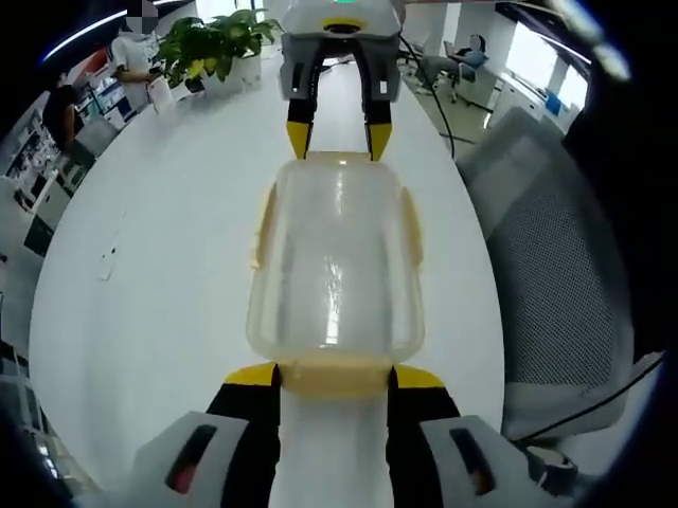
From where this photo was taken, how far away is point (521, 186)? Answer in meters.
0.230 m

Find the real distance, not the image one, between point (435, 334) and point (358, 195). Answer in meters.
0.162 m

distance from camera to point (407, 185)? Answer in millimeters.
300 mm

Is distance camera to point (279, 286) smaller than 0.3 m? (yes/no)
yes

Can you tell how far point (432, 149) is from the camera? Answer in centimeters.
35.0 cm

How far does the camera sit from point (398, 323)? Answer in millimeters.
179 mm

